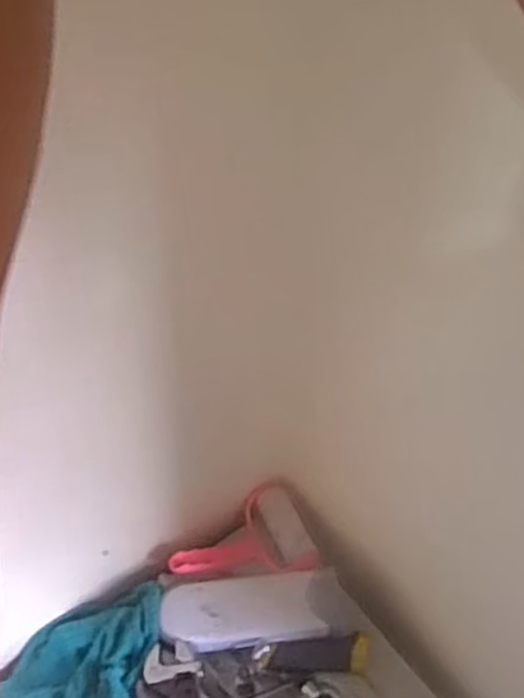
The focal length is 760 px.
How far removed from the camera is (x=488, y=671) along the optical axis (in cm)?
88.4

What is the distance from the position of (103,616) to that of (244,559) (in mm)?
168

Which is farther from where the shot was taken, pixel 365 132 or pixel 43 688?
pixel 43 688

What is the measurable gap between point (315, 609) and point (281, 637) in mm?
50

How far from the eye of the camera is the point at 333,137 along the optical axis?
28.44 inches

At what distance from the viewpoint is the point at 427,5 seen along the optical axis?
630mm

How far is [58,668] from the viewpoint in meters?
0.855

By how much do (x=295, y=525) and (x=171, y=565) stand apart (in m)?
0.156

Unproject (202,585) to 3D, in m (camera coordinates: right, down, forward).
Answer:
(-0.065, 0.267, 0.915)

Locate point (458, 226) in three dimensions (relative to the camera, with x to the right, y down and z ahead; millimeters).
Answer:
(202, -128, 751)

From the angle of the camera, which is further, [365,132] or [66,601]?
[66,601]

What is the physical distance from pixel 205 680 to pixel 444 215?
0.555 meters

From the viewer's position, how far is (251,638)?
2.916ft

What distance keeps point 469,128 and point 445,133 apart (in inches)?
0.95

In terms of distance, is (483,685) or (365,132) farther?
(483,685)

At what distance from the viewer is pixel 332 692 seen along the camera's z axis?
85.4 cm

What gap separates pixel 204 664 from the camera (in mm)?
869

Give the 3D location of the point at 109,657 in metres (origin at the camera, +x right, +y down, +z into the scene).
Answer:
(-0.160, 0.325, 0.864)

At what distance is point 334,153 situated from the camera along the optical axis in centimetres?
74.4

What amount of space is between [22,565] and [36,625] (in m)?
0.079

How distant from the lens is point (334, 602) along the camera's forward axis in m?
0.913
